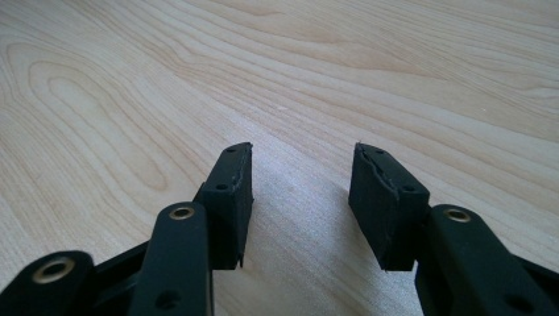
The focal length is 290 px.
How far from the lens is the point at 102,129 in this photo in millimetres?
132

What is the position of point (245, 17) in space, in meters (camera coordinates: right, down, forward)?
(-0.021, -0.091, 0.185)

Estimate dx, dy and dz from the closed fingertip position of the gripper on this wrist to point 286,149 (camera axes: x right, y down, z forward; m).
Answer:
(-0.005, -0.010, 0.012)

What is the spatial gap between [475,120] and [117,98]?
6.80 inches

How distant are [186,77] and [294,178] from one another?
8.4cm

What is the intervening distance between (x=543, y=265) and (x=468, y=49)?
0.399 ft

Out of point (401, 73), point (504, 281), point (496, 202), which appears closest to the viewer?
point (504, 281)

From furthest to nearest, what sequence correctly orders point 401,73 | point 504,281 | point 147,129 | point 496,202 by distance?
point 401,73 → point 147,129 → point 496,202 → point 504,281

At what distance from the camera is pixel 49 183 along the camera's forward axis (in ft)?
0.378

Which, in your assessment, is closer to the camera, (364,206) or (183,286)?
(183,286)

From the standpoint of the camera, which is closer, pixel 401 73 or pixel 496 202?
pixel 496 202

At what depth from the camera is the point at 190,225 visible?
0.063m

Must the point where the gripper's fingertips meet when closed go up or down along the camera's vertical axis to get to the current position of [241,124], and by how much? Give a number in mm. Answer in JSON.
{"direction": "up", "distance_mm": 22}

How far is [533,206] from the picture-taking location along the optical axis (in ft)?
0.351

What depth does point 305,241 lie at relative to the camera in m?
0.101

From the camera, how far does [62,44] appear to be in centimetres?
17.1

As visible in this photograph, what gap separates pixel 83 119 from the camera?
13.5cm

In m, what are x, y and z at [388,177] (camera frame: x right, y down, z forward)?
(0.028, 0.005, 0.073)

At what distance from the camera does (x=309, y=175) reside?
0.116 metres

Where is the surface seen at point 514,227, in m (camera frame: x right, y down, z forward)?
(0.085, 0.025, 0.102)

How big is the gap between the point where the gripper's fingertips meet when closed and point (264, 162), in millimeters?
17

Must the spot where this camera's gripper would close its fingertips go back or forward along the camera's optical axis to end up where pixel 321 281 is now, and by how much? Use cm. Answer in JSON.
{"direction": "back", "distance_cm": 1.9}

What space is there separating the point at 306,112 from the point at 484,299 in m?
0.103

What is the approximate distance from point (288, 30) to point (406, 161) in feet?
0.355

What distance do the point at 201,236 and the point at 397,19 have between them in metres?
0.186

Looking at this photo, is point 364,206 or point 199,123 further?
point 199,123

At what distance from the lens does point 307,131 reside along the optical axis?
13.0cm
